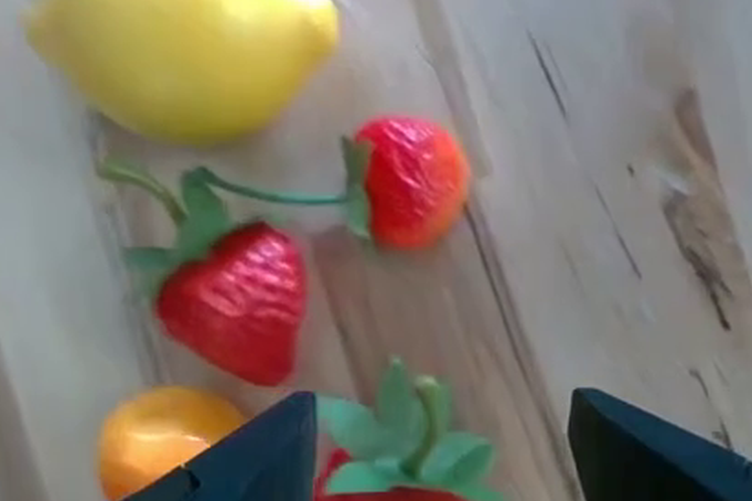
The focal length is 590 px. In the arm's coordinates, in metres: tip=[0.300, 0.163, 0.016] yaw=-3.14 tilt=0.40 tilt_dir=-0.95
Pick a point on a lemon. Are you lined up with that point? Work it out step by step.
Lemon: at (189, 53)
Spot straight below the gripper: (470, 389)
Gap right in the image ≈ -0.044 m
Gap up in the image ≈ 0.063 m
Image right, in the arm's axes = (cos(yaw), sin(yaw)) = (cos(-3.14), sin(-3.14)) = (-1.000, -0.002)
Image up, in the arm's axes = (-sin(yaw), cos(yaw)) = (0.002, -1.000)
Move = gap right × image right + gap up × image up = -0.044 × (-1.000, -0.002) + 0.063 × (0.002, -1.000) = (0.044, -0.063) m
Target = tip + move = (0.300, 0.163) + (0.044, -0.063) = (0.344, 0.100) m
Length of the move = √(0.044² + (-0.063)²) = 0.077 m
Lined up (within 0.02 m)? 0.077 ≥ 0.02, so no
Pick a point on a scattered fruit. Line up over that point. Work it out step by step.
Scattered fruit: at (172, 421)
Spot straight below the gripper: (470, 389)
Gap right in the image ≈ -0.055 m
Gap up in the image ≈ -0.004 m
Image right, in the arm's axes = (cos(yaw), sin(yaw)) = (cos(-3.14), sin(-3.14)) = (-1.000, -0.002)
Image up, in the arm's axes = (-sin(yaw), cos(yaw)) = (0.002, -1.000)
Move = gap right × image right + gap up × image up = -0.055 × (-1.000, -0.002) + (-0.004) × (0.002, -1.000) = (0.055, 0.004) m
Target = tip + move = (0.300, 0.163) + (0.055, 0.004) = (0.355, 0.167) m
Length of the move = √(0.055² + 0.004²) = 0.055 m
Lined up before moving (within 0.02 m)? 0.055 ≥ 0.02, so no
